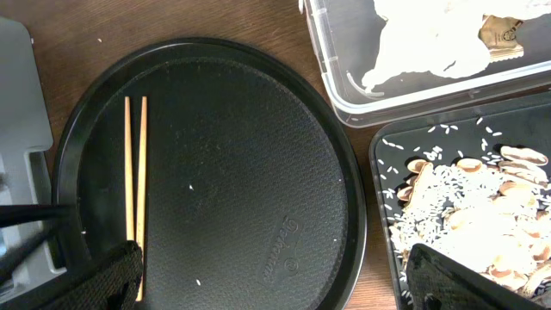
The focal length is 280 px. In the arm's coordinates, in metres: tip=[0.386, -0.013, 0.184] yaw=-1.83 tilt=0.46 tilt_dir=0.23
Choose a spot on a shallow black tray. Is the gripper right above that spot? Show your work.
Shallow black tray: at (517, 116)
Where the gripper would land: (317, 185)
Error right in the picture ≈ 0.167 m
Error up in the picture ≈ 0.064 m
Picture right, in the arm's axes = (cos(yaw), sin(yaw)) = (cos(-1.83), sin(-1.83)) = (-0.256, -0.967)
Picture up, in the arm's axes = (-sin(yaw), cos(yaw)) = (0.967, -0.256)
Move = error right × picture right + error up × picture up = 0.167 × (-0.256, -0.967) + 0.064 × (0.967, -0.256) = (0.019, -0.178) m
New position = tip + move = (0.386, -0.013) + (0.019, -0.178) = (0.405, -0.191) m
Distance to move = √(0.019² + (-0.178)²) = 0.179 m
Lined up (within 0.02 m)? 0.179 ≥ 0.02, so no
